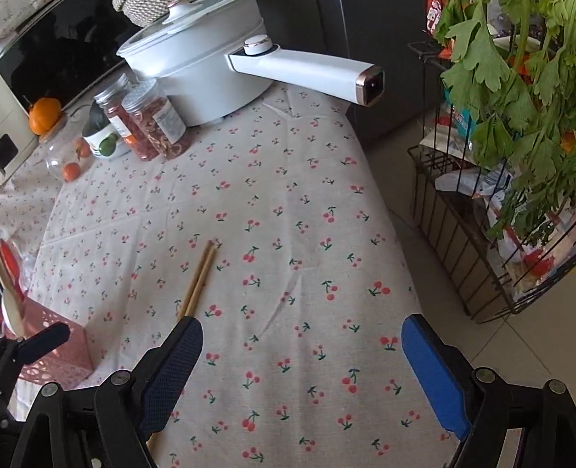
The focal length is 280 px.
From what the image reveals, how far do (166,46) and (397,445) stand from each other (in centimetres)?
47.0

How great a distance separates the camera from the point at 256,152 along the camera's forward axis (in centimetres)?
35.0

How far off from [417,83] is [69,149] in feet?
2.776

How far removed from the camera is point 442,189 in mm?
351

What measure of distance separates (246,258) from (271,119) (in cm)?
21.8

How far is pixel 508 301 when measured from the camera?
0.857ft

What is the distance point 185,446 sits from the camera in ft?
0.597

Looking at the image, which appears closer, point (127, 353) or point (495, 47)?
point (495, 47)

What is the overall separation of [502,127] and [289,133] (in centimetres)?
27.7

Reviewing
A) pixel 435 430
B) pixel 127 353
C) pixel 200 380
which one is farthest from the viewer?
pixel 127 353

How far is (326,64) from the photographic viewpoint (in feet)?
0.782

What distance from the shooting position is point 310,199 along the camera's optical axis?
288 millimetres

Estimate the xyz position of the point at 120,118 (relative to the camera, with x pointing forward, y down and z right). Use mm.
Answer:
(338, -170, -248)

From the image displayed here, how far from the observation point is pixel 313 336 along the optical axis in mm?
213

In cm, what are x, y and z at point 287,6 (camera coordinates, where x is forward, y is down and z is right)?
(46.9, -49.4, -1.0)

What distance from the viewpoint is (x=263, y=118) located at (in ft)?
1.272

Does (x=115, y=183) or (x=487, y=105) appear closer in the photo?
(x=487, y=105)

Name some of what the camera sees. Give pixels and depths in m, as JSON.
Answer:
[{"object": "chopsticks", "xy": [199, 282], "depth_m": 0.266}]
